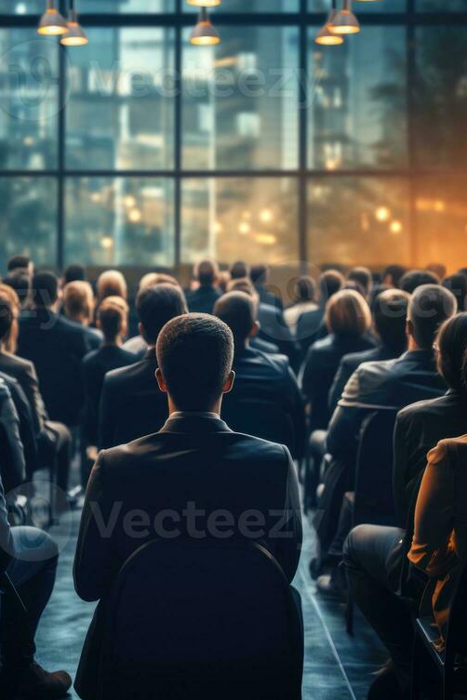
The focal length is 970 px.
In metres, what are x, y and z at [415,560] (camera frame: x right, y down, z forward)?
(0.46, 0.53, 2.50)

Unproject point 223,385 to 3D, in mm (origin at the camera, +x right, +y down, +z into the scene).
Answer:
(-23, 83, 2290)

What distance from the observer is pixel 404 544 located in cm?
287

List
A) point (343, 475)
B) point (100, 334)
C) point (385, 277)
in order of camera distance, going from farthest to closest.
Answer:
point (385, 277)
point (100, 334)
point (343, 475)

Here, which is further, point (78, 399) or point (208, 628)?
point (78, 399)

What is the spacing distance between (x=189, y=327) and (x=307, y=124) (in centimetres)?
1153

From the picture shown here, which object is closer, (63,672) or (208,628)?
(208,628)

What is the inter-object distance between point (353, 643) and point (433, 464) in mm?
1725

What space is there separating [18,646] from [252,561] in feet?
5.11

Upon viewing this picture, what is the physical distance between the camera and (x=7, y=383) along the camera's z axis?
4.08m

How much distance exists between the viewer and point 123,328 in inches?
212

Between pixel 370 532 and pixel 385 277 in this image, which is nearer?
pixel 370 532

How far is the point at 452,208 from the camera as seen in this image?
13.4 metres

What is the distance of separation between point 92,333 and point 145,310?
206cm

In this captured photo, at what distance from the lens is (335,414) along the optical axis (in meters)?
4.07

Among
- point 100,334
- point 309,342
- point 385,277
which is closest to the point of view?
point 100,334

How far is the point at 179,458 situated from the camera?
214 cm

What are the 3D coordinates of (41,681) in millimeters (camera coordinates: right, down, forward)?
(-639, 1103, 3267)

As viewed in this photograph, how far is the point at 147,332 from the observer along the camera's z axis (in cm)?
397

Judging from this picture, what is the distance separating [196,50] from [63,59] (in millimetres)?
1832

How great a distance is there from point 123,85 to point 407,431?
11218mm

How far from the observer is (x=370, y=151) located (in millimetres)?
13380

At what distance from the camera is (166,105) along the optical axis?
1339 cm
